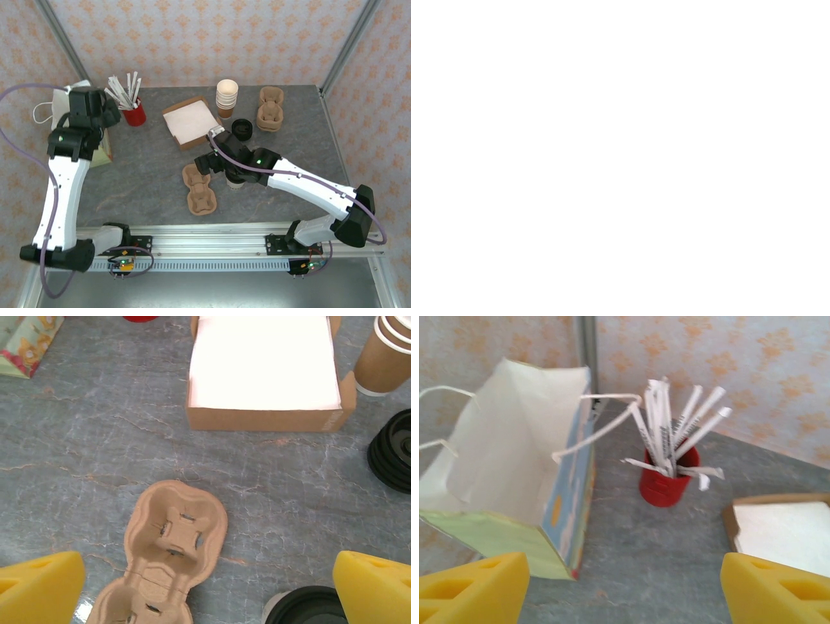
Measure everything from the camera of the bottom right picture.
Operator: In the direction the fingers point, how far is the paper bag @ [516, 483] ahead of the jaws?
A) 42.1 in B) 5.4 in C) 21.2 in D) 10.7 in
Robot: D
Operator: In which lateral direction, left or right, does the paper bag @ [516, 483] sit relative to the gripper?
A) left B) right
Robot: A
